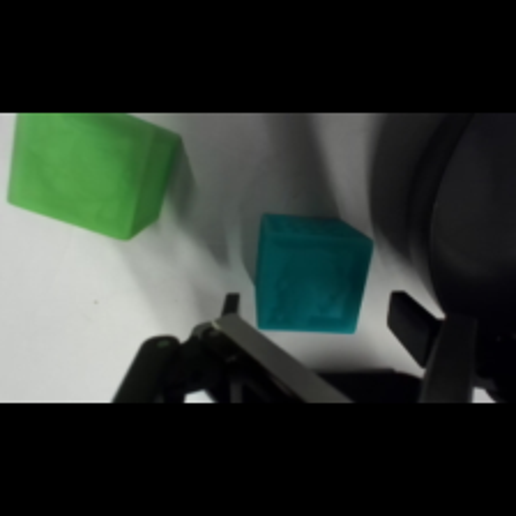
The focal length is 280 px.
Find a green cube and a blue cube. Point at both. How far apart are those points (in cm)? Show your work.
Green cube: pixel (109, 173), depth ≈ 12.8 cm
Blue cube: pixel (312, 272), depth ≈ 14.6 cm
Difference in the image plane ≈ 10.7 cm
Depth difference = 14.6 - 12.8 = 1.8 cm
Straight-line distance = sqrt(difference in the image plane^2 + depth difference^2) = sqrt(10.7^2 + 1.8^2) = 10.9 cm
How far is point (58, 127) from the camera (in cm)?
12.1
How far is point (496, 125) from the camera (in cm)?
17.0
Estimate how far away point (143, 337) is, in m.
0.21
